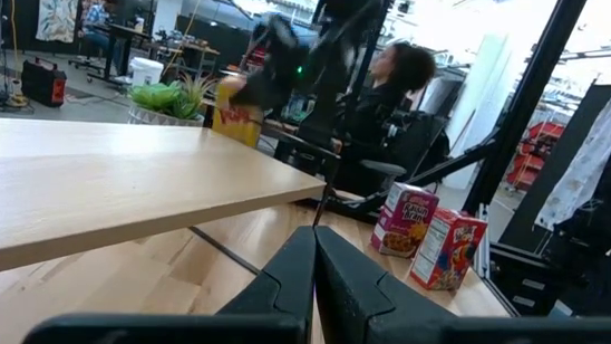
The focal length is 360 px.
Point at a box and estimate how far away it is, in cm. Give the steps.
Pixel: (446, 250)
Edges: (431, 288), (462, 215)
Span in pixels = sqrt((462 - 431)^2 + (288 - 215)^2) = 79 px
Actual span: about 12.4 cm
Depth = focal length * actual span / span in pixels = 360 * 12.4 / 79 = 56.5 cm
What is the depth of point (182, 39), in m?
4.624
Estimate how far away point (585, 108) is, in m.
3.311
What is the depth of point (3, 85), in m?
3.443
